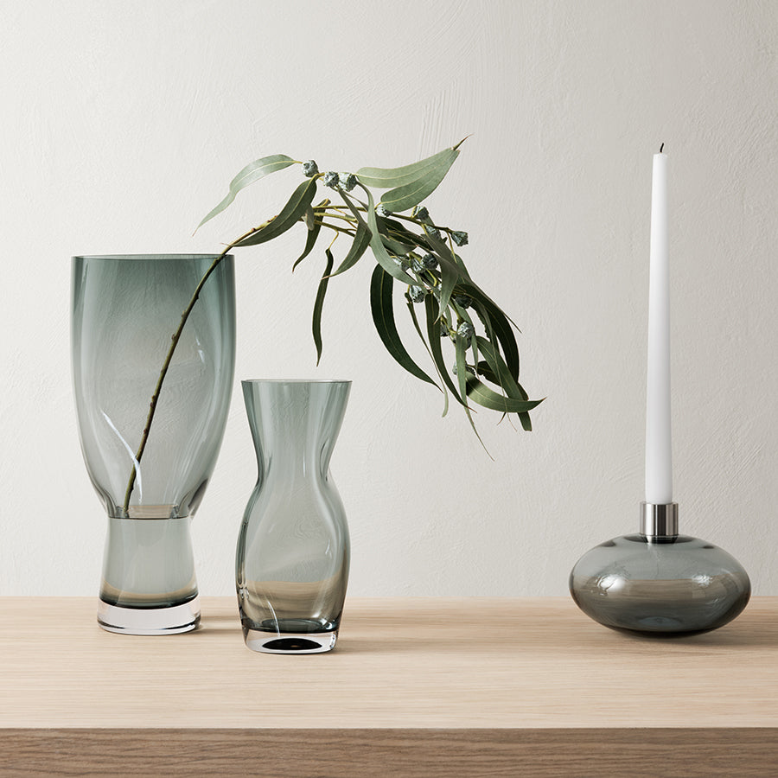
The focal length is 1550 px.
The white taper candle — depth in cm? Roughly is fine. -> 111 centimeters.
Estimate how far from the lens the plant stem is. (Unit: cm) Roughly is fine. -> 110 centimeters.
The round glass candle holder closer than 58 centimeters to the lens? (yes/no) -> No.
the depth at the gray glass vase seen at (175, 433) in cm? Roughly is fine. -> 111 centimeters.
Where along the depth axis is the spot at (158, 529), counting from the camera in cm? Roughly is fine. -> 112 centimeters.
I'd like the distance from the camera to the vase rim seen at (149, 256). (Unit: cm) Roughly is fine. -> 111 centimeters.
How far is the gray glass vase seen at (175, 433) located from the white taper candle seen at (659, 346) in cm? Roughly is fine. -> 35 centimeters.
